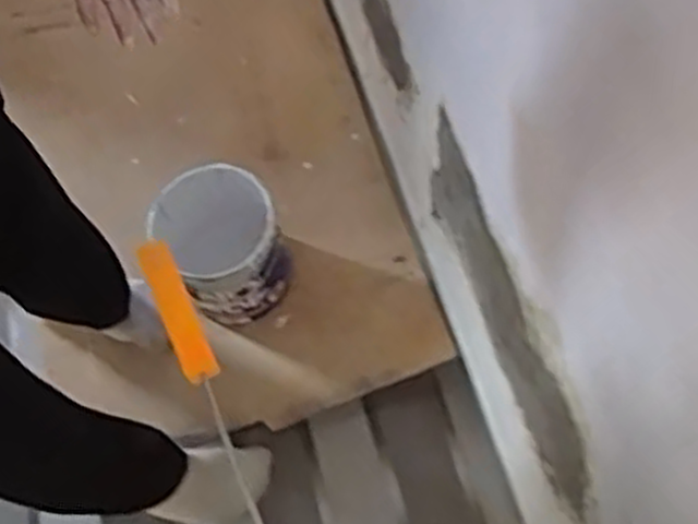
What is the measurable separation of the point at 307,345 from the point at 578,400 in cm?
70.3

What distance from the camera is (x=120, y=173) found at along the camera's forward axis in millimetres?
1523

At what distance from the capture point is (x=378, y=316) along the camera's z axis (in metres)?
1.39

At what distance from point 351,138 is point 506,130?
890mm

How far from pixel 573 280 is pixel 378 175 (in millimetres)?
921

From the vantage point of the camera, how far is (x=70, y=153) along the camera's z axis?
156.1cm

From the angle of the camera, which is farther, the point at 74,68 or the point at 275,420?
the point at 74,68

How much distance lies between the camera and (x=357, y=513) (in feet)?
4.23

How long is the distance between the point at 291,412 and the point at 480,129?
70.1 cm

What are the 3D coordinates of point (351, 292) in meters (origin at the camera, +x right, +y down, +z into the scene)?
(0.005, 0.048, 1.430)

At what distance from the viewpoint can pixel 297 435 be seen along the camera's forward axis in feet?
4.45

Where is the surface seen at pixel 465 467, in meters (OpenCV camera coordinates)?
(0.172, 0.301, 1.291)

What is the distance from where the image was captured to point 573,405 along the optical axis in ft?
2.51

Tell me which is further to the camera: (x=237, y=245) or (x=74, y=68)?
(x=74, y=68)

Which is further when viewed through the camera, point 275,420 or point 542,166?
point 275,420

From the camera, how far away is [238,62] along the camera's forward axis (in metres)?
1.65

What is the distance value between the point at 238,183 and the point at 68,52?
0.59 metres

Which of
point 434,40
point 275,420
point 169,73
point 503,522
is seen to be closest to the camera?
point 434,40

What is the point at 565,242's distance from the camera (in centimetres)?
63.8

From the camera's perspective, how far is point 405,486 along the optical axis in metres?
1.30

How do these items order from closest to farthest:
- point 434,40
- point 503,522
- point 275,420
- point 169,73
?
point 434,40 < point 503,522 < point 275,420 < point 169,73

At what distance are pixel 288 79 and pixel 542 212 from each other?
3.455 feet

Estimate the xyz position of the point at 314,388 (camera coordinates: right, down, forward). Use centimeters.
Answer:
(-5.3, 19.4, 135.9)
